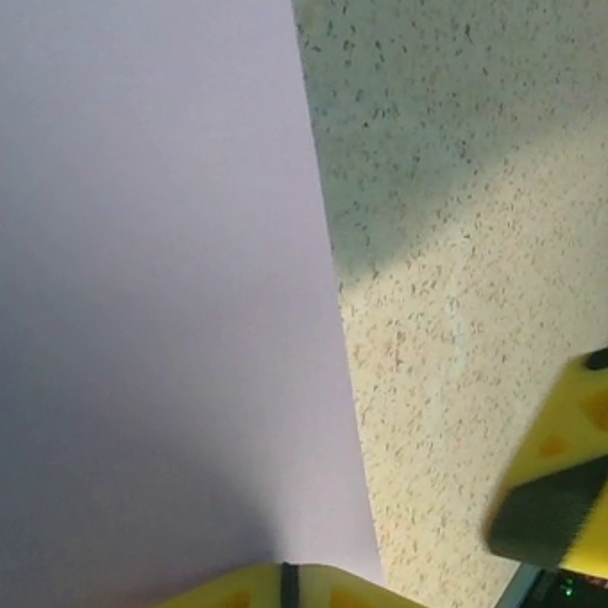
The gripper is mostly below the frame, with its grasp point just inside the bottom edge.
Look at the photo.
Compute the x-y correction (end-effector frame, no approach) needed to point the gripper at the paper seen at (49, 278). Reply in plain English. -> Move the gripper 3.6 cm to the left and 3.5 cm up.
How far ahead along the tool axis is the paper seen at (49, 278) from the TCP? Reply in plain English. -> About 2.8 cm along the axis.
